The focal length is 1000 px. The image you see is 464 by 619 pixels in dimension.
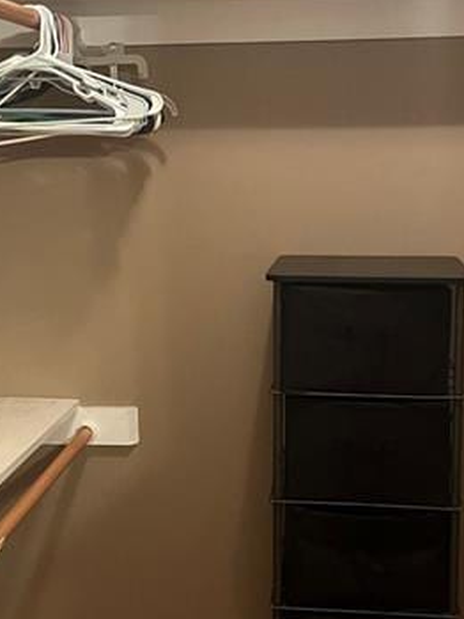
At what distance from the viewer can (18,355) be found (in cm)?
237

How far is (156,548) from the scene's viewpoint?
2414 mm

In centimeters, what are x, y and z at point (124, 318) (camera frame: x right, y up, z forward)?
(-25, -2, 234)

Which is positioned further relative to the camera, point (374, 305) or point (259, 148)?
point (259, 148)

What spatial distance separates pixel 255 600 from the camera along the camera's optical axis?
2.41m

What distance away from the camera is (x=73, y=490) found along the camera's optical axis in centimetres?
242

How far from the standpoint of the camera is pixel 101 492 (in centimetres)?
241

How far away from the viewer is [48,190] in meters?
2.31

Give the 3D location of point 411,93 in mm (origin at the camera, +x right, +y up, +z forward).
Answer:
(394, 473, 2200)

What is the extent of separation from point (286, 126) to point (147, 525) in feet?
3.27

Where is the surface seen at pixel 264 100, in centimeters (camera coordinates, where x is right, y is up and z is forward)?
(7, 46, 223)

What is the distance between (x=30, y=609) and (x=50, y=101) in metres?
1.22

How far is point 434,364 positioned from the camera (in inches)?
75.0

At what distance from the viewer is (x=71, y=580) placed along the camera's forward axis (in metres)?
2.44

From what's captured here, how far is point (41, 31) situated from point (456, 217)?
0.97 meters

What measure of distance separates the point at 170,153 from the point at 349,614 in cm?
107

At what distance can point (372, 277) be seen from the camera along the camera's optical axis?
188 cm

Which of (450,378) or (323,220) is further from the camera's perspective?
(323,220)

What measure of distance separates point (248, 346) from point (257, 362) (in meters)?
0.04

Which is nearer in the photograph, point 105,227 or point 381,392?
point 381,392

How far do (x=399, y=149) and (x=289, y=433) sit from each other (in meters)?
0.70
